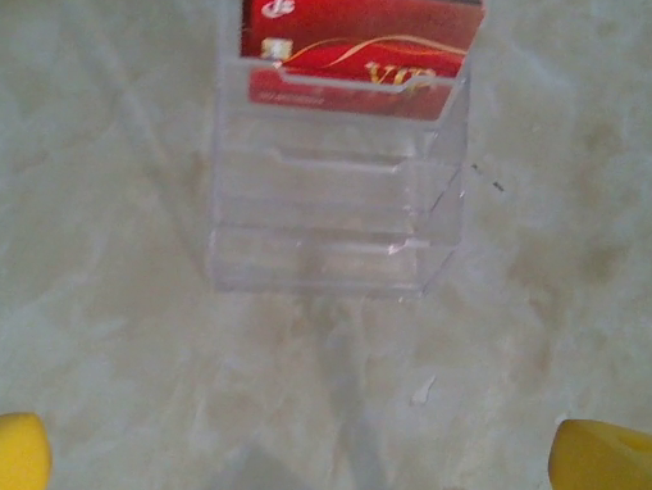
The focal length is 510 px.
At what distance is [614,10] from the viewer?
30.4 cm

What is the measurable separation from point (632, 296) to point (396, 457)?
0.493ft

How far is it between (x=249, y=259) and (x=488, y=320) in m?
0.122

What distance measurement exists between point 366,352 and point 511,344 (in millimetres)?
74

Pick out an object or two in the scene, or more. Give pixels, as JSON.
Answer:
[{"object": "clear plastic tiered stand", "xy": [328, 205]}]

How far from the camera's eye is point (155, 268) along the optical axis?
0.230 metres

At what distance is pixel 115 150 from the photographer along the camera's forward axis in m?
0.237

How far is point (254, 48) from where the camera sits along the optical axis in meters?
0.198

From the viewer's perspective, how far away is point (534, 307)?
25.9 cm

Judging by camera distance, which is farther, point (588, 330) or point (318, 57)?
point (588, 330)

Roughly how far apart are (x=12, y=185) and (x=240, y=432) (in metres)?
0.155

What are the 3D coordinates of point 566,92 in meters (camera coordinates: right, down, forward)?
(0.133, -0.084, 0.287)

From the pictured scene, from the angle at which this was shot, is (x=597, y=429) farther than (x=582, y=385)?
No

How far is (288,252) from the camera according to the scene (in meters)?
0.242

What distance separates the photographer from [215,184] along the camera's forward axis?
242 mm

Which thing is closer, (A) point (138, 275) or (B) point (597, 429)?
(B) point (597, 429)

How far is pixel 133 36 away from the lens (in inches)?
9.82

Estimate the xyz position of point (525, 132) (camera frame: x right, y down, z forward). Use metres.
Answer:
(0.107, -0.060, 0.278)
